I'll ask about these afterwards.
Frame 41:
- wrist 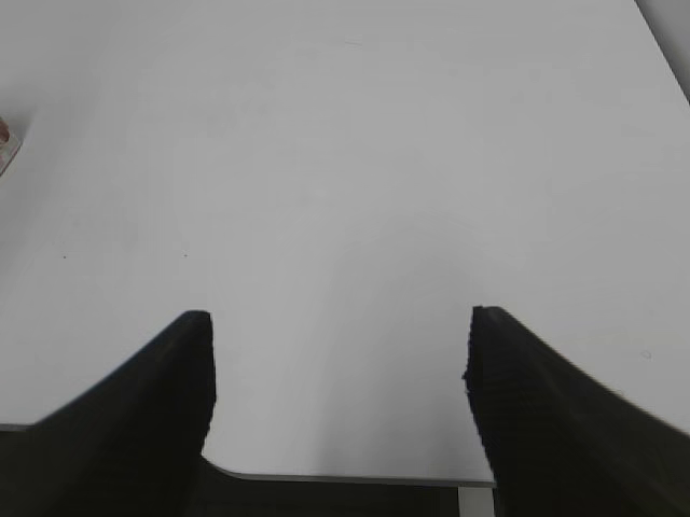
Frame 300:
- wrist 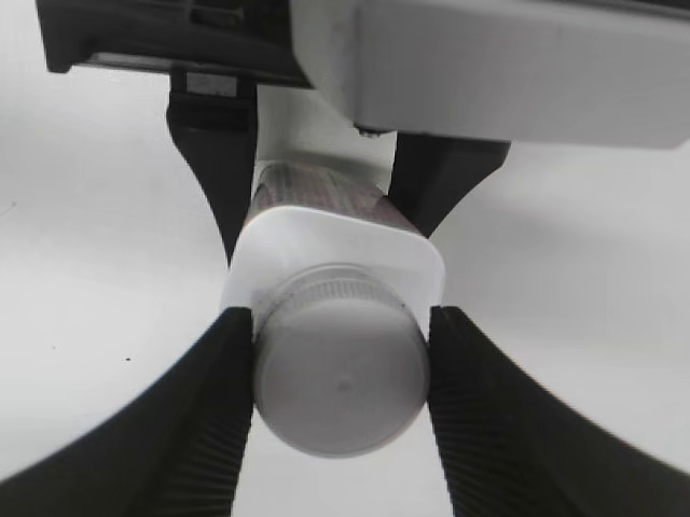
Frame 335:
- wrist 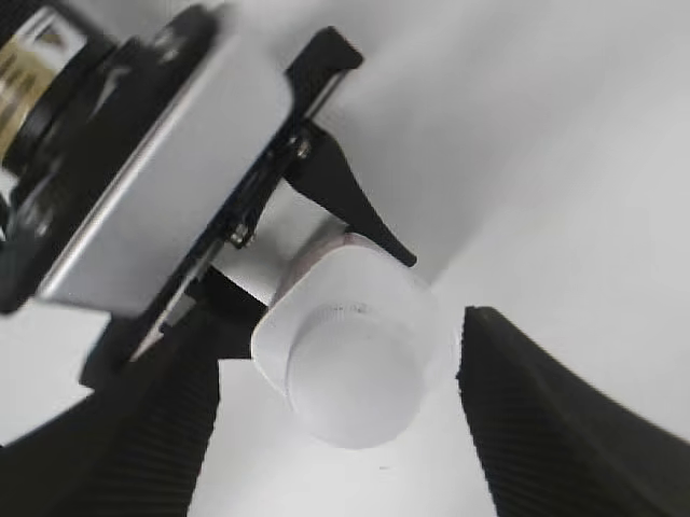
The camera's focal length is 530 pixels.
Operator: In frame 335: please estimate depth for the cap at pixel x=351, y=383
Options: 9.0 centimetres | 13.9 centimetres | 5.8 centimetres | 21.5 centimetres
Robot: 13.9 centimetres
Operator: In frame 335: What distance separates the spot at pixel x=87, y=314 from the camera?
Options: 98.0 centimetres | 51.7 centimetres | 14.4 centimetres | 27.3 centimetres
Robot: 27.3 centimetres
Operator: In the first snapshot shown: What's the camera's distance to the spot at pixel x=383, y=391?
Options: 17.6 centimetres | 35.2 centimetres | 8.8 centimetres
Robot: 35.2 centimetres
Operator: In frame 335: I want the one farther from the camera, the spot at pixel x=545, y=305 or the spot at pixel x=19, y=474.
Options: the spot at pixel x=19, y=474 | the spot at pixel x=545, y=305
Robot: the spot at pixel x=545, y=305
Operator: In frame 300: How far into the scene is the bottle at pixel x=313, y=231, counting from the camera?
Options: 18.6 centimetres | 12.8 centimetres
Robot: 12.8 centimetres
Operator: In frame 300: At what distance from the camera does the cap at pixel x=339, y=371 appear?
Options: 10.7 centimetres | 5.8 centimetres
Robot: 10.7 centimetres
